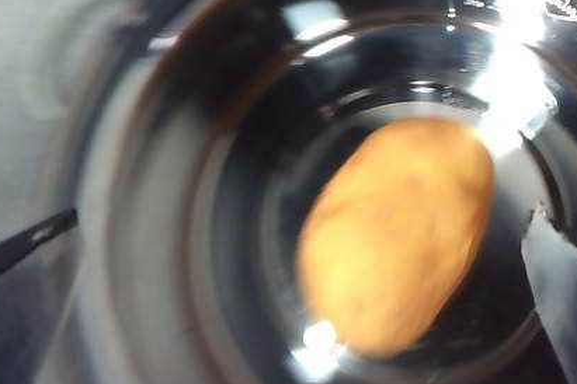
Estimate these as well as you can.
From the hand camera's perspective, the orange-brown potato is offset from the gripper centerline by 47 millimeters down.
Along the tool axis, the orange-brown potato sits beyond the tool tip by 69 millimeters.
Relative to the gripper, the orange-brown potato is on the right.
